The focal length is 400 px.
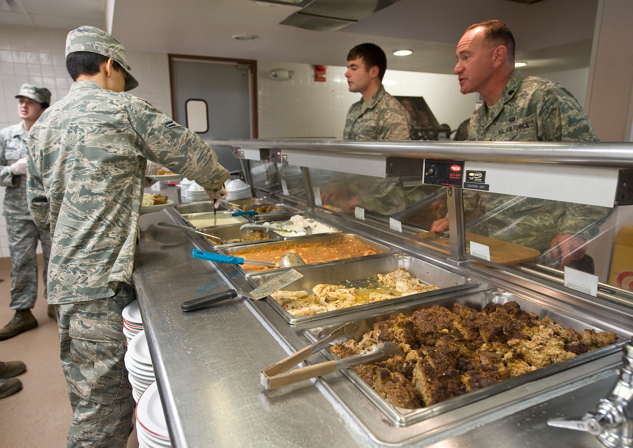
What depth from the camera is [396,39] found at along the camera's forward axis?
370 centimetres

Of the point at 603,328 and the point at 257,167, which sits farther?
the point at 257,167

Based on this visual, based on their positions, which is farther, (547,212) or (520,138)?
(520,138)

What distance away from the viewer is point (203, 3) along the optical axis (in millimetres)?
2609

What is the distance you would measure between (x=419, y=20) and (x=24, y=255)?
14.0 feet

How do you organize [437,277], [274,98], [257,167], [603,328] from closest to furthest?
[603,328] < [437,277] < [257,167] < [274,98]

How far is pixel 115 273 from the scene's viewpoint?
5.40ft

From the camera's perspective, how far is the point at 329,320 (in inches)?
44.5

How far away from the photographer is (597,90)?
2.79m

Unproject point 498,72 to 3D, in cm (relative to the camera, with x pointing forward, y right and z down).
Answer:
(219, 100, -83)

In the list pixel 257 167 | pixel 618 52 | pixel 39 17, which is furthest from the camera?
pixel 39 17

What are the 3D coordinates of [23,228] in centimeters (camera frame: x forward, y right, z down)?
(368, -272, 4)

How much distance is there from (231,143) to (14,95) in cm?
363

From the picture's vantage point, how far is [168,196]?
367cm

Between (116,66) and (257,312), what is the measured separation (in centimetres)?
140

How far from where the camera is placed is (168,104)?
5371mm

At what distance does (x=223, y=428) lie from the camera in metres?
0.74

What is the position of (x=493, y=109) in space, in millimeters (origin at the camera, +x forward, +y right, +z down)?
(2215, 991, -638)

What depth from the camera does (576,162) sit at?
0.84 meters

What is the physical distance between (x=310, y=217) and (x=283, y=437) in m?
1.89

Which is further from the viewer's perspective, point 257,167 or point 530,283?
point 257,167

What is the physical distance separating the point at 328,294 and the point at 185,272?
2.14 ft

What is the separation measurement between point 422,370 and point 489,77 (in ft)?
6.28
